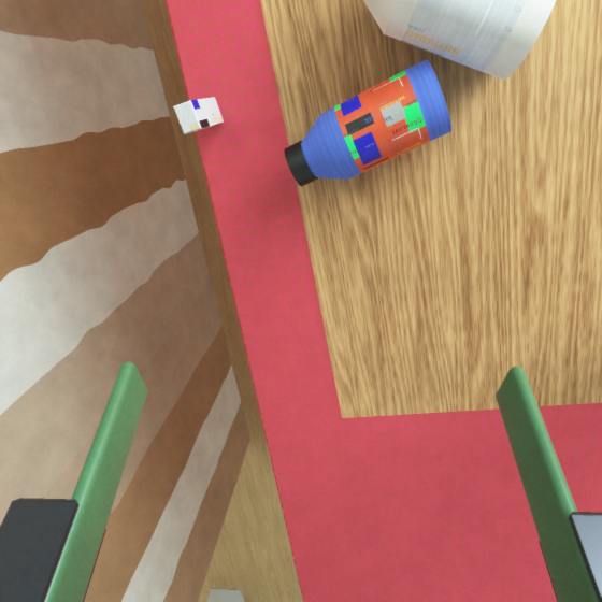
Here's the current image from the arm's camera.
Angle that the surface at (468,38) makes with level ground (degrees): 38°
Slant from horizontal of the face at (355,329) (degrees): 0°
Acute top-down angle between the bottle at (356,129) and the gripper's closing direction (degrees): 26°
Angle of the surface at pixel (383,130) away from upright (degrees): 86°
